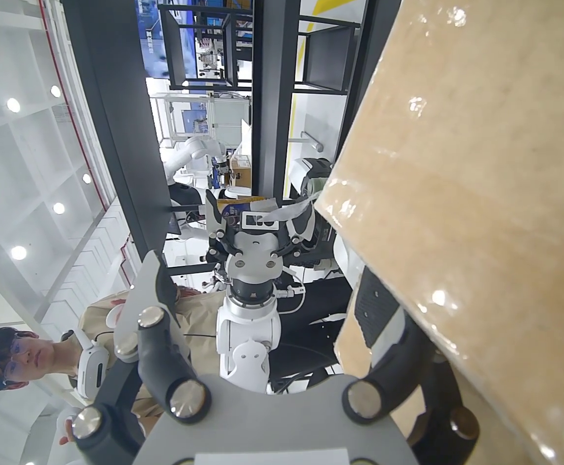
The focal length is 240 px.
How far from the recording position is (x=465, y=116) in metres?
0.07

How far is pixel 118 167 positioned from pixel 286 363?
2.432 feet

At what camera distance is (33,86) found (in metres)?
3.52

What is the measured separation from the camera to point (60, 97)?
4096mm

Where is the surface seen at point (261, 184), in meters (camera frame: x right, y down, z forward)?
(-0.069, -0.144, 0.748)

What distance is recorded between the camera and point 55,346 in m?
0.75

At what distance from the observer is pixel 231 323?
34.9cm

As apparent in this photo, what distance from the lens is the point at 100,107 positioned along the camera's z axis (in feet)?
1.29

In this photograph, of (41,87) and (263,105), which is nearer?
(263,105)

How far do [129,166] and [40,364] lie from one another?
0.72m

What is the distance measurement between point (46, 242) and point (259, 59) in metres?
5.16

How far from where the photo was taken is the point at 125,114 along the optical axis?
0.48 metres

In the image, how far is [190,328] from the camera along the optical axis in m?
0.78

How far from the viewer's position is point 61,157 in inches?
167.59

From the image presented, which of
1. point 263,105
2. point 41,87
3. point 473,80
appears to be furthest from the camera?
point 41,87

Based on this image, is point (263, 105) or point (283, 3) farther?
point (263, 105)

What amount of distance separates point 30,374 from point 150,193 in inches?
26.72

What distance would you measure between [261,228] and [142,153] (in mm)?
423

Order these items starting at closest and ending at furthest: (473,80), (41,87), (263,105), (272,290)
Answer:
(473,80), (272,290), (263,105), (41,87)

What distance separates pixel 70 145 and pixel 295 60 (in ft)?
19.66

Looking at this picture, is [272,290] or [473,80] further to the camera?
[272,290]

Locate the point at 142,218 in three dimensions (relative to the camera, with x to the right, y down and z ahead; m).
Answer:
(-0.327, -0.030, 0.554)

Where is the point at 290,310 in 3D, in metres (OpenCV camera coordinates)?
(0.024, 0.275, 0.823)
